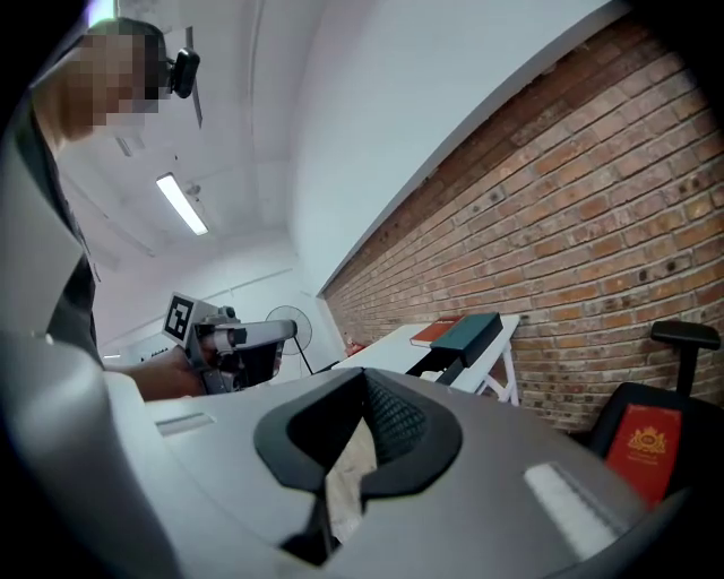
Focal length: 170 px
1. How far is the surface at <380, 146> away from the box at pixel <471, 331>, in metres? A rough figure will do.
0.87 m
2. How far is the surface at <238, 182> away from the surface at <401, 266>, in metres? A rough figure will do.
2.55 m
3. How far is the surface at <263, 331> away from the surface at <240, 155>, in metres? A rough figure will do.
2.53 m
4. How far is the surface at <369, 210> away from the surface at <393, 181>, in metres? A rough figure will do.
0.25 m
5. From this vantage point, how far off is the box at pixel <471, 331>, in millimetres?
503 mm
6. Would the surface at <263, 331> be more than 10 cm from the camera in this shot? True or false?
true
